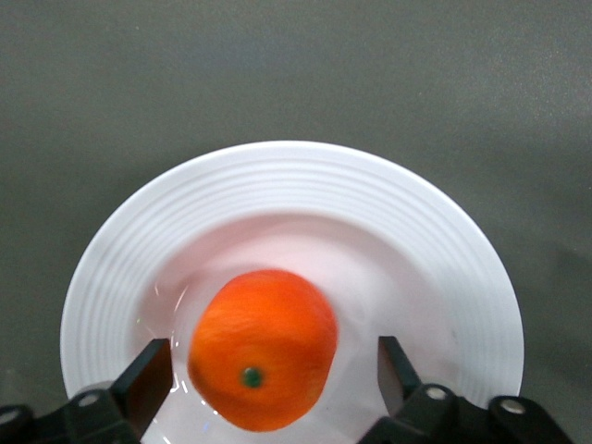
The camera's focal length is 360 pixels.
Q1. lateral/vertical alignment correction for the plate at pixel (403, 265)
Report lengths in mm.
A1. 59 mm to the right, 43 mm up

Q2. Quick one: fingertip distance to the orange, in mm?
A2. Roughly 35 mm

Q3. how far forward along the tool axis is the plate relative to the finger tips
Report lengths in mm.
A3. Roughly 6 mm

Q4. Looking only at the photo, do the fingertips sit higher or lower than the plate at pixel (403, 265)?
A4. Lower

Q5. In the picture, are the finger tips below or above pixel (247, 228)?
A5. Below

